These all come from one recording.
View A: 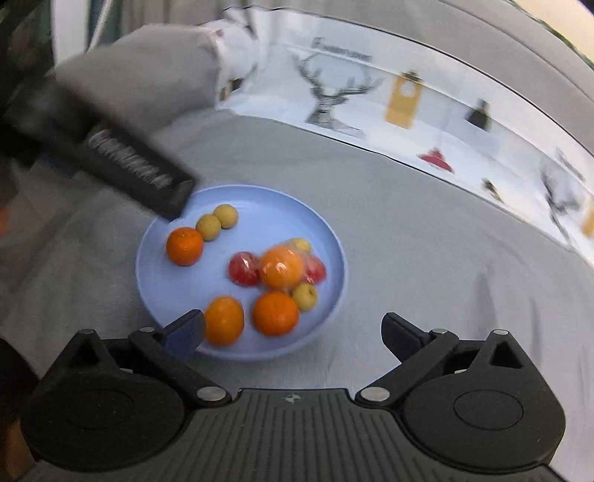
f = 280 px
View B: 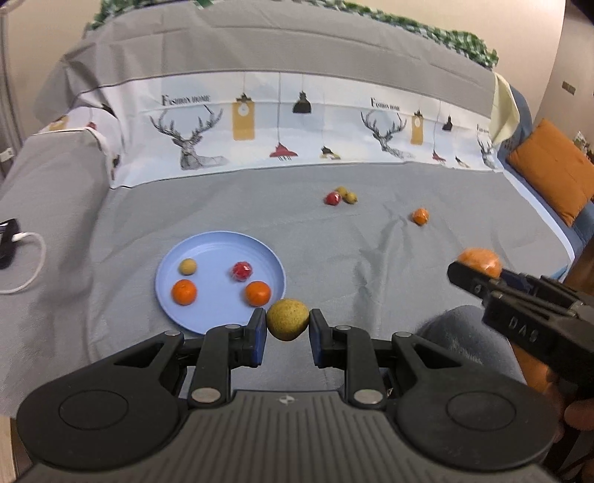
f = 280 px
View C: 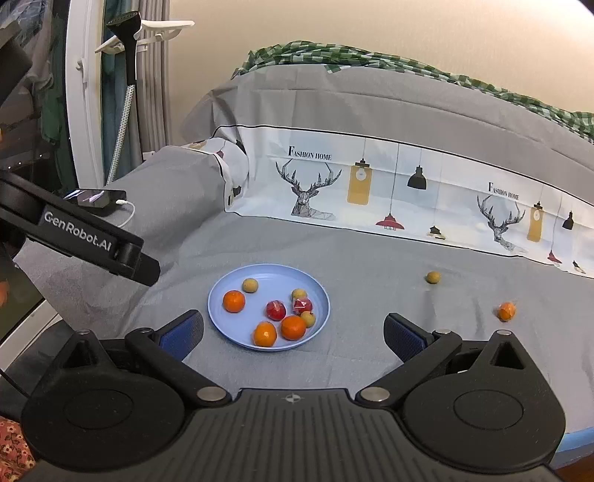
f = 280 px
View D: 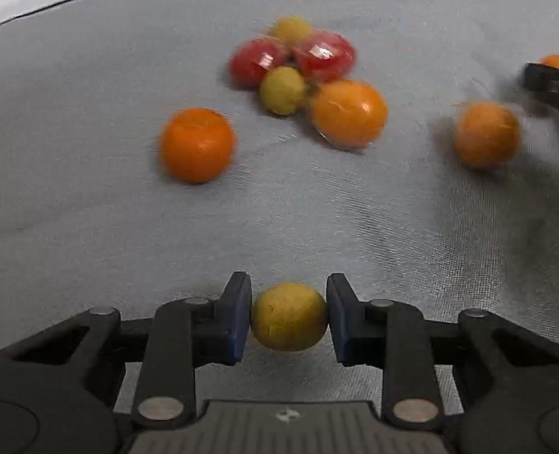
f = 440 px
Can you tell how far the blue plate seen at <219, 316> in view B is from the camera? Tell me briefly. Looks like 38 centimetres.
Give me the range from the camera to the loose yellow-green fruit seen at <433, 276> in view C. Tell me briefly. About 53 centimetres from the camera.
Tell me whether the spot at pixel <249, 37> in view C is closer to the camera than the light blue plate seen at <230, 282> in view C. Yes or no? no
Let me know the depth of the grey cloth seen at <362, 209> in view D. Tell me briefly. The grey cloth seen at <362, 209> in view D sits about 21 centimetres away.
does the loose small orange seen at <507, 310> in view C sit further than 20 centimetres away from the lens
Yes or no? yes
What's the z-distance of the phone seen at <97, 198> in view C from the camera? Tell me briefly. Depth: 39 centimetres.
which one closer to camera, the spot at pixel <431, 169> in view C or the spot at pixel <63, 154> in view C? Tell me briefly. I'd say the spot at pixel <431, 169> in view C.
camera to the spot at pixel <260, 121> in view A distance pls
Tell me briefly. It's roughly 48 centimetres from the lens.
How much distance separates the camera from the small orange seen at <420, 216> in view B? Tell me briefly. Approximately 59 centimetres.
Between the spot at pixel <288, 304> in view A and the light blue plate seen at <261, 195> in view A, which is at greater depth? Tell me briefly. the light blue plate seen at <261, 195> in view A
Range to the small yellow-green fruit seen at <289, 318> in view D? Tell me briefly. It's 13 centimetres away.
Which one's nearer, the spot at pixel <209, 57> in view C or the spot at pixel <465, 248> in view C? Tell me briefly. The spot at pixel <465, 248> in view C, by the look of it.
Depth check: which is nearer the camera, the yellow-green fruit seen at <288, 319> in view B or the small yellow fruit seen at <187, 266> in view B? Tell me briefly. The closer one is the yellow-green fruit.
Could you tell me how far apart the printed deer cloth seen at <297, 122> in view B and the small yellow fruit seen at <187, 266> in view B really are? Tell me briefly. Close to 53 centimetres.
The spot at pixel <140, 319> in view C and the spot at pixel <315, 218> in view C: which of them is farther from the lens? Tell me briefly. The more distant is the spot at pixel <315, 218> in view C.
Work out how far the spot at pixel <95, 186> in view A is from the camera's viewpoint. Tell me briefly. Looks like 28 centimetres.
